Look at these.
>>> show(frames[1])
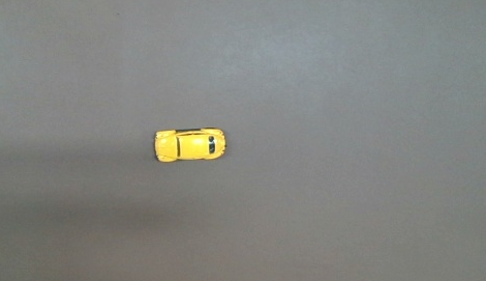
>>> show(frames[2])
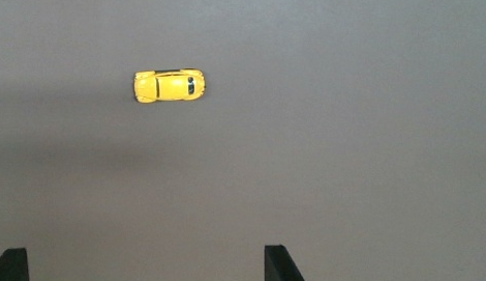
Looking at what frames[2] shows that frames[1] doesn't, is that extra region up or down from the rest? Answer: down
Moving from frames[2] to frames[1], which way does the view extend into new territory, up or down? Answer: up
